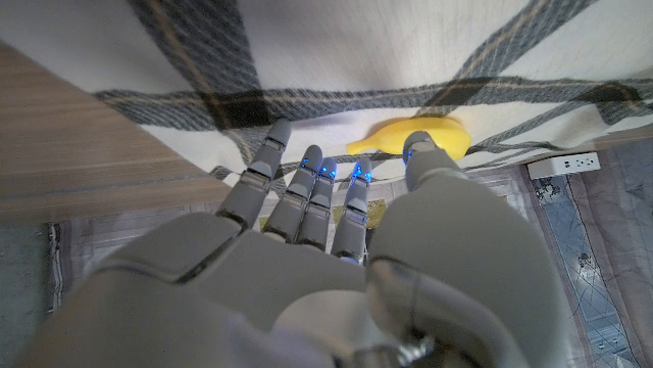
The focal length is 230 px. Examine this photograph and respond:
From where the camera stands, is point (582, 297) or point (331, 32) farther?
point (582, 297)

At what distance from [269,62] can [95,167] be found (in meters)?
0.257

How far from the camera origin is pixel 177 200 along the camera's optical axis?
48.1cm

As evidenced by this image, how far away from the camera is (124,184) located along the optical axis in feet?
1.064

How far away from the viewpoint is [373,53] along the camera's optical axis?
0.127m

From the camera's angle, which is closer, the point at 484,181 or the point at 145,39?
the point at 145,39

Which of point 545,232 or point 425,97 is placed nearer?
point 425,97

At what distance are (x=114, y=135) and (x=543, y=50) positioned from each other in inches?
12.54

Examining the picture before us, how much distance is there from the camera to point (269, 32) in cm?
10.6

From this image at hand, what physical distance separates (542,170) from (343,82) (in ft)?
2.462

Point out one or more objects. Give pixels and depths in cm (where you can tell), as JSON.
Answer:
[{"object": "banana", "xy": [405, 137]}, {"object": "socket box", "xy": [563, 163], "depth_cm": 60.1}]

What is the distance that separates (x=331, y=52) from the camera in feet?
0.402

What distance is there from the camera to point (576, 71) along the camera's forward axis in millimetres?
173

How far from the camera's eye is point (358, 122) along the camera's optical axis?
0.211 meters

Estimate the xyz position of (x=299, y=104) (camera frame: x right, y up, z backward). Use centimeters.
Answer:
(-2.3, 5.9, -16.8)

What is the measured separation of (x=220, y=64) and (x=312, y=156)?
74mm

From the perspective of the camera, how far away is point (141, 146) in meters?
0.212

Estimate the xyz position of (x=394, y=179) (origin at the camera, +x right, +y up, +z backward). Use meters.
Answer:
(0.167, 0.030, -0.594)
